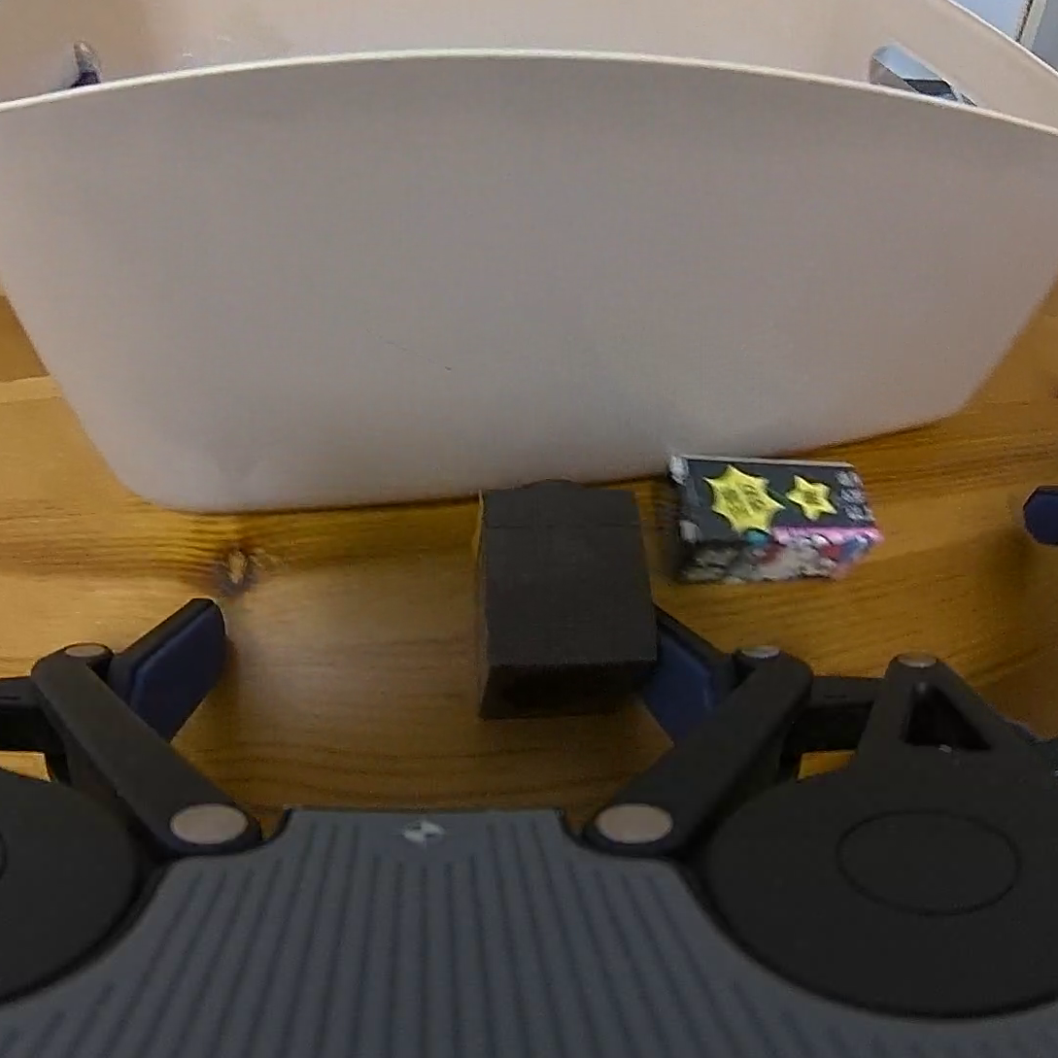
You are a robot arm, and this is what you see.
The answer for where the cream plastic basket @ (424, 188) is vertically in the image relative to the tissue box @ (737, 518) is up.
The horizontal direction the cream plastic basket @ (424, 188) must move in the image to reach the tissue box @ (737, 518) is right.
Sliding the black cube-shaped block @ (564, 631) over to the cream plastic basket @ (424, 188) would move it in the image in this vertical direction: up.
